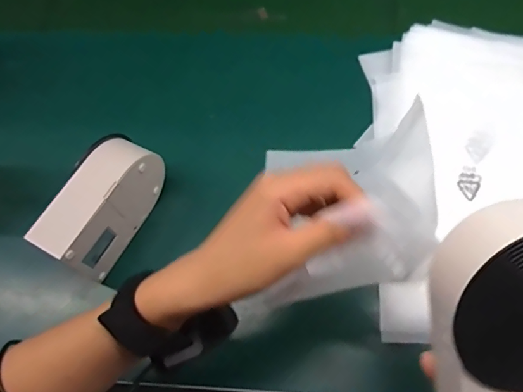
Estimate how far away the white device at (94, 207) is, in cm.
45.3
